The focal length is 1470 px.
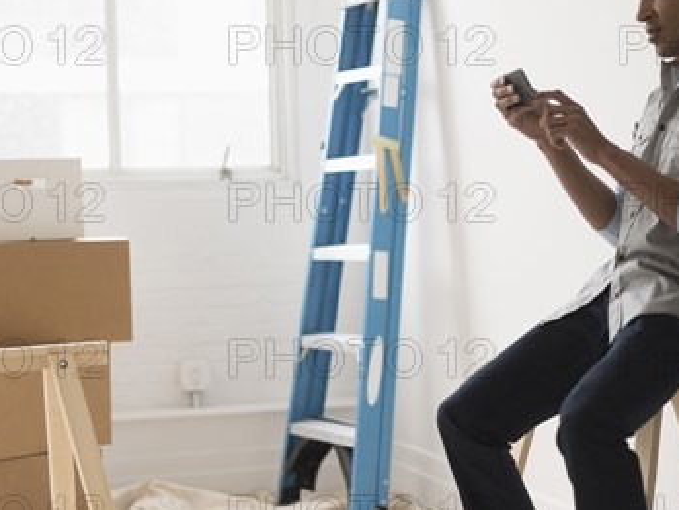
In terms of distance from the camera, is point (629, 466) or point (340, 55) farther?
point (340, 55)

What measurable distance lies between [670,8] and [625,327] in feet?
1.97

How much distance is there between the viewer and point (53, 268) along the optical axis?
3.67 metres

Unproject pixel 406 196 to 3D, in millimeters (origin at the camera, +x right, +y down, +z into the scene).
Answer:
(205, -179, 4492)

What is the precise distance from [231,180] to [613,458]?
272cm

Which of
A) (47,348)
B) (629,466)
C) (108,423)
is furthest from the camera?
(108,423)

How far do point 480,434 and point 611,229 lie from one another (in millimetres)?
498

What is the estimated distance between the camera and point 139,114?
195 inches

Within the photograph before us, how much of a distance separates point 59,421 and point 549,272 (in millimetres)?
1247

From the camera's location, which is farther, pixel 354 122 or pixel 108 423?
pixel 354 122

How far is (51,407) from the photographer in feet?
11.2

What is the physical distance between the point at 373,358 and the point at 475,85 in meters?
0.86

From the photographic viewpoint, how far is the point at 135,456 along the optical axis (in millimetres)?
4836

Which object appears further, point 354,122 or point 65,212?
point 354,122

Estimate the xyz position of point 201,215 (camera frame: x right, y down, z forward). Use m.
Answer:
(-0.46, -0.13, 4.96)

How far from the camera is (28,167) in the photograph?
372 cm

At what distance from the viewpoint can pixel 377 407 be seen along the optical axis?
4.39m

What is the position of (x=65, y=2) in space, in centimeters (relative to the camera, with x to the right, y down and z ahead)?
(-90, -82, 488)

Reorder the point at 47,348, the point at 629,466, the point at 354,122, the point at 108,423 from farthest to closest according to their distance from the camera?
1. the point at 354,122
2. the point at 108,423
3. the point at 47,348
4. the point at 629,466

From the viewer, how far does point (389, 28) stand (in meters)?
4.47

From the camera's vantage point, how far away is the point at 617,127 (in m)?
3.31

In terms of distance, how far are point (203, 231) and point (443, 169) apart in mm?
960

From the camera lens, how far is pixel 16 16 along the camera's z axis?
15.8 feet
